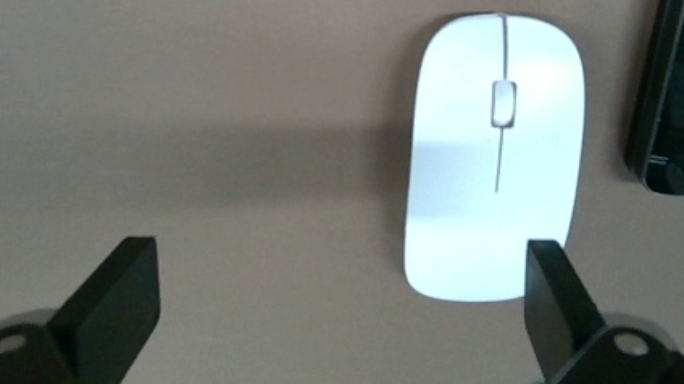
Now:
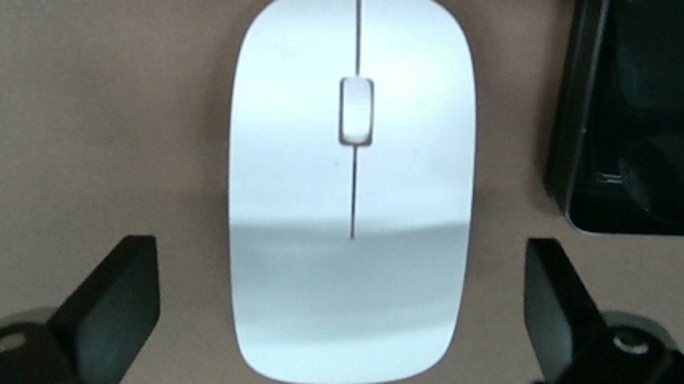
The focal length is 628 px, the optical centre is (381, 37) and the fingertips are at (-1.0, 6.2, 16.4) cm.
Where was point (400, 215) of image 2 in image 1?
[530, 177]
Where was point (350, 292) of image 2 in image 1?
[491, 230]
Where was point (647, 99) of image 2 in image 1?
out of view
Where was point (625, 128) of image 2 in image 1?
out of view
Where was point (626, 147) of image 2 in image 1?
out of view
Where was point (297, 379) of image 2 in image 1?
[444, 294]
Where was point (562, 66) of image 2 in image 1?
[641, 73]
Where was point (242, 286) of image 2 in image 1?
[416, 218]
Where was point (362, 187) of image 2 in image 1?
[505, 157]
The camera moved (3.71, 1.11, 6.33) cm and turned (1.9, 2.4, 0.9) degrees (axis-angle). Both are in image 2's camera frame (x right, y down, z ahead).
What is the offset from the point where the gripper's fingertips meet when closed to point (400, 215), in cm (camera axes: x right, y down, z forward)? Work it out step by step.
In image 1: (530, 177)
Lens distortion: small
With the camera's turn undone = (530, 177) rotated by (-1.9, -2.4, -0.9) degrees = (506, 195)
Parallax in x = 506 - 400 = 106 px
Pixels from centre = 506 - 381 = 125 px
Depth = (focal length × move right - pixels from centre × move ahead) / parallax = (628 × 3.71 - 125 × 6.33) / 106 = (2329.88 - 791.25) / 106 = 1538.63 / 106 = 14.5 cm
Right of the camera = (x - centre x) × depth / focal length = (400 - 381) × 14.5 / 628 = 0.4 cm
Down from the camera = (y - centre y) × depth / focal length = (215 - 37) × 14.5 / 628 = 4.1 cm
From the fingertips = (right, down, depth) - fingertips = (0.4, 4.1, 14.5) - (-1.0, 6.2, 16.4) = (1.4, -2.1, -1.9) cm
Is that point where the fingertips would close? no
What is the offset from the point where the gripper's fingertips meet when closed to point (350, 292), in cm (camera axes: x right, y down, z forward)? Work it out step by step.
In image 1: (491, 230)
Lens distortion: small
With the camera's turn undone = (491, 230) rotated by (-1.9, -2.4, -0.9) degrees = (468, 250)
Parallax in x = 468 - 350 = 118 px
Pixels from centre = 468 - 381 = 87 px
Depth = (focal length × move right - pixels from centre × move ahead) / parallax = (628 × 3.71 - 87 × 6.33) / 118 = (2329.88 - 550.71) / 118 = 1779.17 / 118 = 15.1 cm
Right of the camera = (x - centre x) × depth / focal length = (350 - 381) × 15.1 / 628 = -0.7 cm
Down from the camera = (y - centre y) × depth / focal length = (292 - 37) × 15.1 / 628 = 6.1 cm
From the fingertips = (right, down, depth) - fingertips = (-0.7, 6.1, 15.1) - (-1.0, 6.2, 16.4) = (0.3, -0.1, -1.3) cm
Is that point where the fingertips would close? yes
